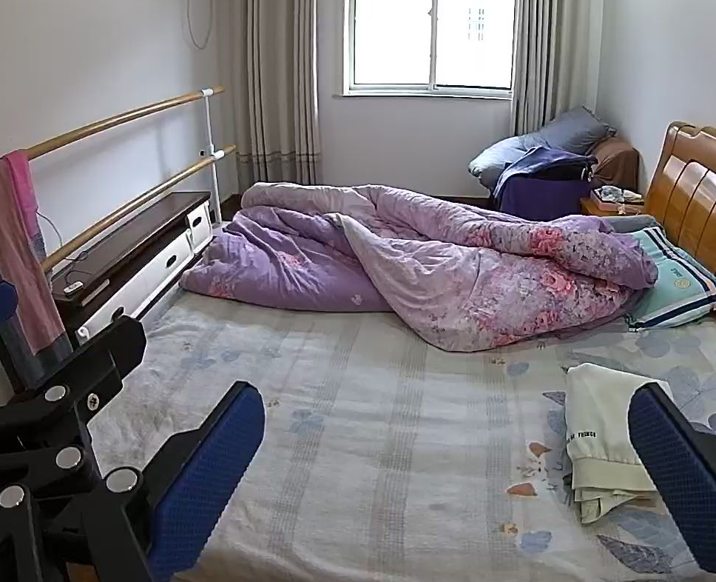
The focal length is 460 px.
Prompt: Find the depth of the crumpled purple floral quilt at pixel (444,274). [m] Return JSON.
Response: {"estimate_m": 1.385}

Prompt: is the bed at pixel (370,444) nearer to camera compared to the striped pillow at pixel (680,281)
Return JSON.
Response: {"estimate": true}

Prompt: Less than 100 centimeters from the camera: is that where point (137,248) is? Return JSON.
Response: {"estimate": false}

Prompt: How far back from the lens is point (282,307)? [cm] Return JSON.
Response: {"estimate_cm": 149.0}

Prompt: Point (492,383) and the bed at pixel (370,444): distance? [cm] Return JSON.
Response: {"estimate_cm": 37.0}

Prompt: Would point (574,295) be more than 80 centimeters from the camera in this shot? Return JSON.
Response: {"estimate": true}

